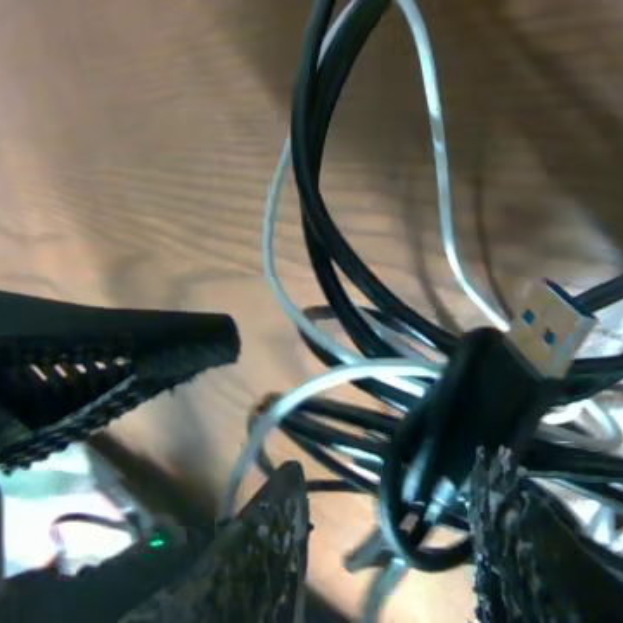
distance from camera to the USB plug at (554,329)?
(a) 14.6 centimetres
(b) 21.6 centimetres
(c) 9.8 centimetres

(c) 9.8 centimetres

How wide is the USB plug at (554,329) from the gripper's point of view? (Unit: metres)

0.013 metres

